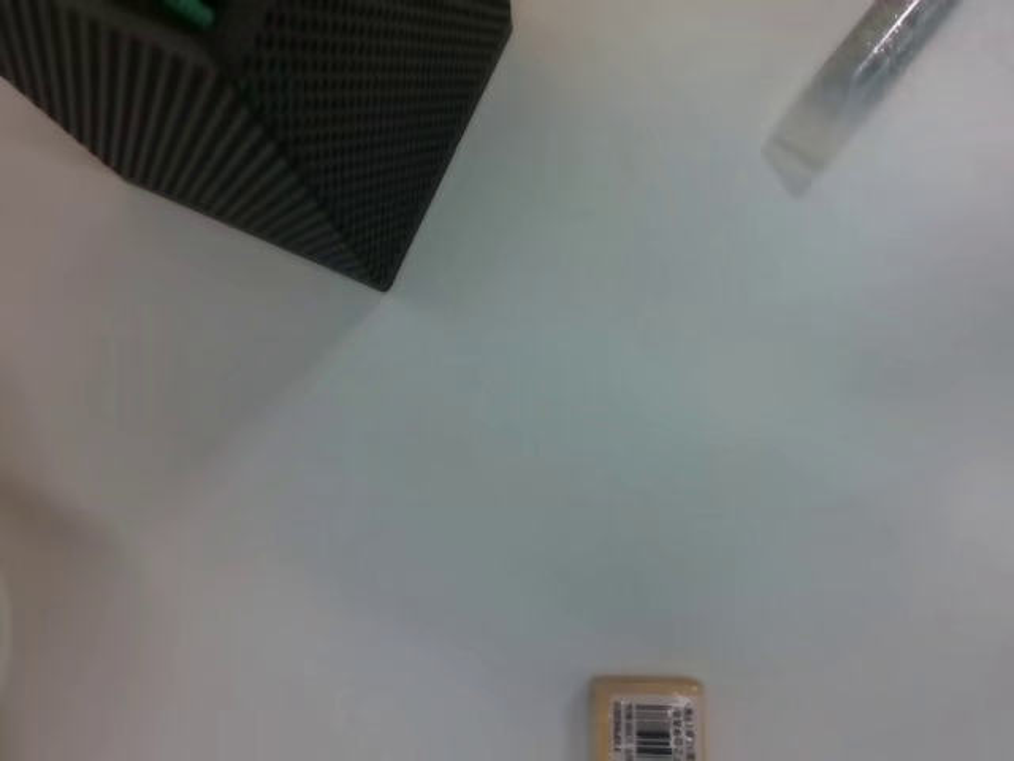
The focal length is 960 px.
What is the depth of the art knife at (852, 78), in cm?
21.5
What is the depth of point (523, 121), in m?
0.224
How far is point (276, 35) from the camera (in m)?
0.126
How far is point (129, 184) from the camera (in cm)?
22.9
